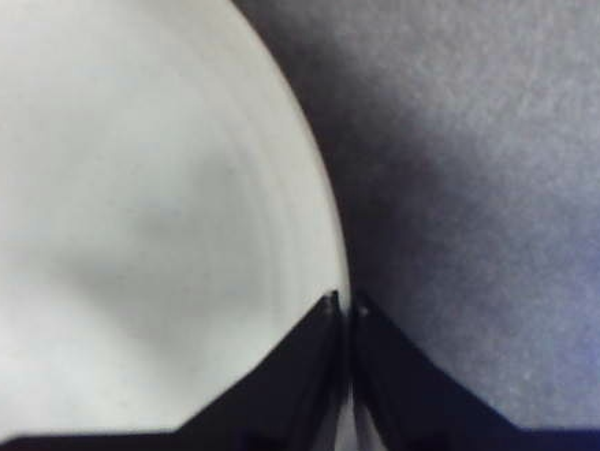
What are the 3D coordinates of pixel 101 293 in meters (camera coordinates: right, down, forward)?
(-0.054, 0.018, 0.178)

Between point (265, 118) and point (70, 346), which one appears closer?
point (265, 118)

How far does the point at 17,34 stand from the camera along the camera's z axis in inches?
6.60

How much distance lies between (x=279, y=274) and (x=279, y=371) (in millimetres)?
61

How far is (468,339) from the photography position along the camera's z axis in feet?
0.53

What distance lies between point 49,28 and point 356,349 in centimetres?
11.9

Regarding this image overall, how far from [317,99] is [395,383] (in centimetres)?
9.4

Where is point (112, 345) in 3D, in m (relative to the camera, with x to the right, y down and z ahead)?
(-0.051, 0.033, 0.179)

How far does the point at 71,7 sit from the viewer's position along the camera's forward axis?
16.2 cm

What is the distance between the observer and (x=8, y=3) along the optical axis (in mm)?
165

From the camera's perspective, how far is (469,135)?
0.16 m

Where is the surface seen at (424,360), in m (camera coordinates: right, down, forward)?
(0.020, 0.021, 0.099)

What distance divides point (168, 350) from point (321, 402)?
81 mm

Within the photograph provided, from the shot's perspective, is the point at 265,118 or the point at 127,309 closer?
the point at 265,118

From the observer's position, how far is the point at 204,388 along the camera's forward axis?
169mm

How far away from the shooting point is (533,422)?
0.16m

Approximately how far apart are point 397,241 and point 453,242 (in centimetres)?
1.5

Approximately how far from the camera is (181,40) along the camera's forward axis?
0.509 feet

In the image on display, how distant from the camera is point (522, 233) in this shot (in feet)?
0.52

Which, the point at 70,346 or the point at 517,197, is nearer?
the point at 517,197

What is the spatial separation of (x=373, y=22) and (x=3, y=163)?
0.358ft
